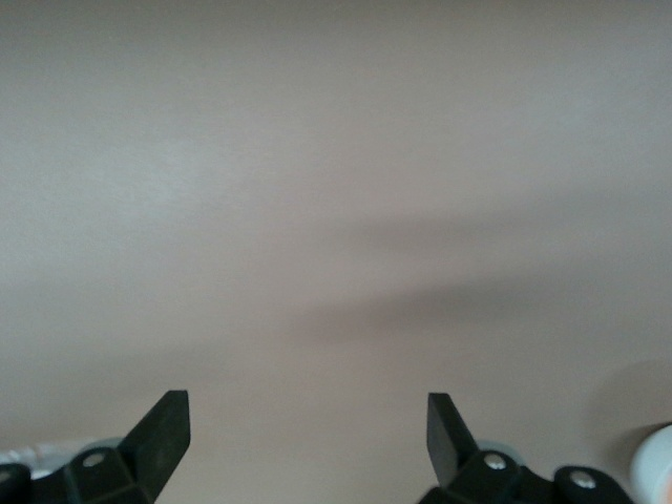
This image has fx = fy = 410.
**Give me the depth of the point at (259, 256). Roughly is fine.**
The point at (259, 256) is at a depth of 36 cm.

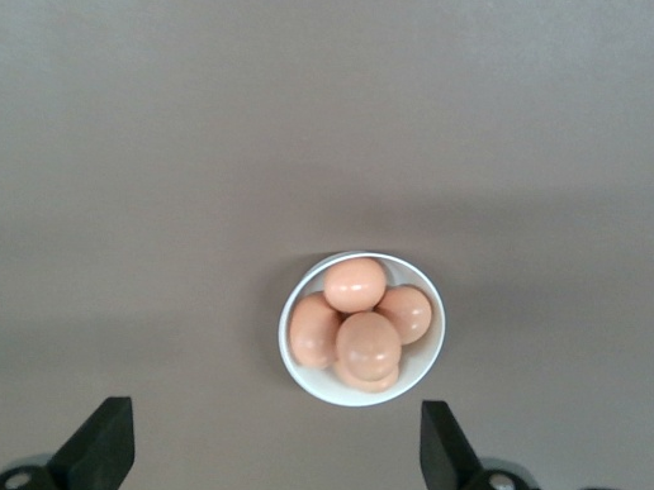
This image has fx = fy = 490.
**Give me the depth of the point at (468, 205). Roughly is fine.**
The point at (468, 205) is at a depth of 38 cm.

